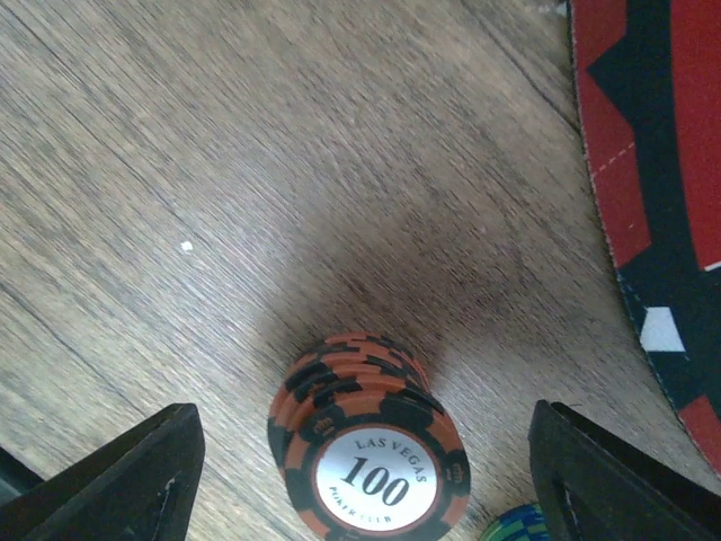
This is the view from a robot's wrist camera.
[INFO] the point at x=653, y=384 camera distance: 4.6 inches
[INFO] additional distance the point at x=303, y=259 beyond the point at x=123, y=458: 1.9 inches
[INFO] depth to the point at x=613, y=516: 2.6 inches
